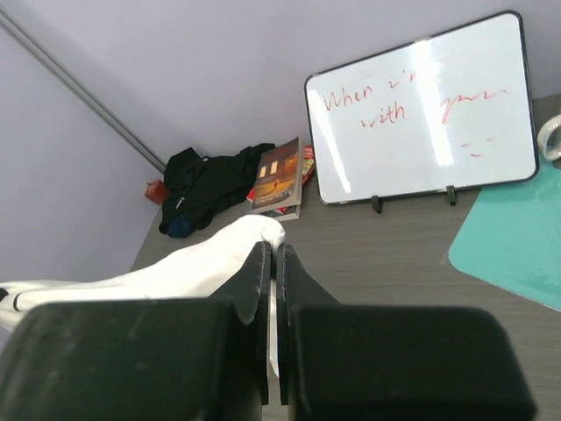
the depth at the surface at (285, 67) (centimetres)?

78.2

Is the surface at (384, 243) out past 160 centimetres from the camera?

no

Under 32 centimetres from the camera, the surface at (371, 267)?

no

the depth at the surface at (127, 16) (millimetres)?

752

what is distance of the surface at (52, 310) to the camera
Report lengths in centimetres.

3.5

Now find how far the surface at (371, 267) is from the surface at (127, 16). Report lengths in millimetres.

751

